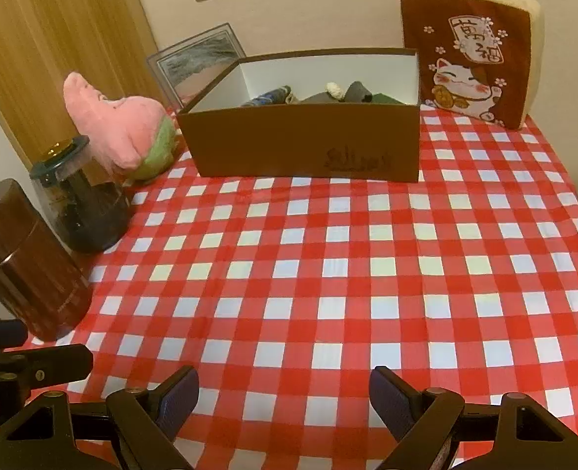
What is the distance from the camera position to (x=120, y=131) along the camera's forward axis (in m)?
0.532

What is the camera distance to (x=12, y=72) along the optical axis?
417 millimetres

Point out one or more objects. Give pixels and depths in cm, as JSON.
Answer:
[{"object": "red lucky-cat cushion", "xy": [468, 56], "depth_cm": 51.0}, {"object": "lidded jar", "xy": [83, 195], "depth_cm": 45.1}, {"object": "pink plush toy", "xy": [123, 126], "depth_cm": 53.8}, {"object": "brown cardboard box", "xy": [310, 145], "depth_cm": 48.6}, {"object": "dark red canister", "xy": [19, 259], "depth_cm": 32.8}]

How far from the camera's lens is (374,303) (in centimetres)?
35.6

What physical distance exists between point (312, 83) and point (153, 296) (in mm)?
482

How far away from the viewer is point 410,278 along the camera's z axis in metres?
0.369

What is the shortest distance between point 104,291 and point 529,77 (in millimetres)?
705

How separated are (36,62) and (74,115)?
0.127 m

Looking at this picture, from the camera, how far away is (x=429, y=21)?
514 millimetres

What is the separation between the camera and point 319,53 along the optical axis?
614 mm

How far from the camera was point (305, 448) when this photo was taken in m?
0.261

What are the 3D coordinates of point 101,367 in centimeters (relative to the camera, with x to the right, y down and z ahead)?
(-21.1, 14.3, 35.5)

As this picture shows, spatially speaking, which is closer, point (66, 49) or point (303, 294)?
point (303, 294)

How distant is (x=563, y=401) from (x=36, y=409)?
360mm

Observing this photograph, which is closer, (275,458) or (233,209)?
(275,458)

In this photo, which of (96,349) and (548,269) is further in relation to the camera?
(96,349)

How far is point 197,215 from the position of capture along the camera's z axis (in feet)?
1.710

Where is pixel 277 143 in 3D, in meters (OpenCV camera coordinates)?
(-0.015, -0.126, 0.499)
